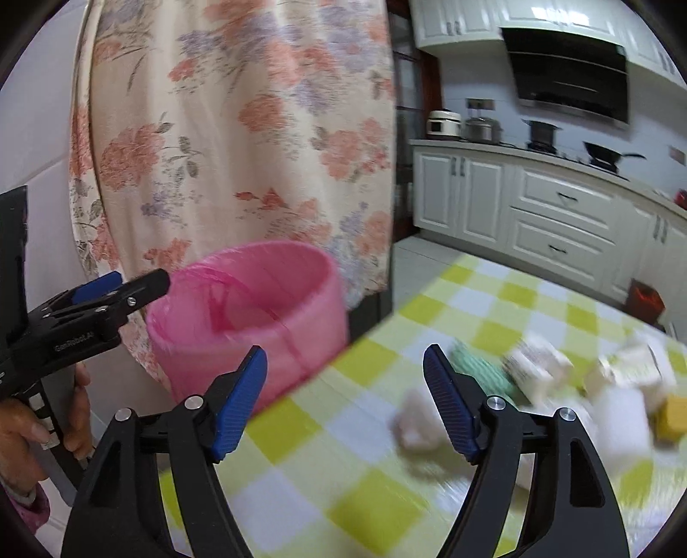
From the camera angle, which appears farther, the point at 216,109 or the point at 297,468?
the point at 216,109

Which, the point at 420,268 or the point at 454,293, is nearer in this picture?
the point at 454,293

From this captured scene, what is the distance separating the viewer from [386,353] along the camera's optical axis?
0.280m

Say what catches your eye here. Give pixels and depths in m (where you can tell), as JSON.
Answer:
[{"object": "green foam net", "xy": [481, 369]}, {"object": "crumpled tissue", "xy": [417, 425], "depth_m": 0.174}, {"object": "bin", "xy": [258, 313], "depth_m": 0.424}, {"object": "yellow-green checked cloth", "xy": [344, 472], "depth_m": 0.169}]

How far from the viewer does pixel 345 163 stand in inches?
20.61

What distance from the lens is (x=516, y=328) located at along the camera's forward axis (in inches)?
11.00

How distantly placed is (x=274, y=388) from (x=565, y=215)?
1.671 m

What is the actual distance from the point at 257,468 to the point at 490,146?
178.5cm

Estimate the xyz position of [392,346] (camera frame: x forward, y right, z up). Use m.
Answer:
(0.289, 0.053, -0.070)

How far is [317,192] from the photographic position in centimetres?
48.1

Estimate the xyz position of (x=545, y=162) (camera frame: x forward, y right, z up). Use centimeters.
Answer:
(107.4, 114.7, 69.2)

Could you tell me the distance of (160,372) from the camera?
1.145 ft

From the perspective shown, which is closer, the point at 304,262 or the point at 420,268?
the point at 304,262

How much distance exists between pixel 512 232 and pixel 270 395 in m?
1.713

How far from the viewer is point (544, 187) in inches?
45.10

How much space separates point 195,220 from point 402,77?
7.143 ft

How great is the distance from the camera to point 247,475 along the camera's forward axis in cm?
16.7

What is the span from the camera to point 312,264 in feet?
1.147
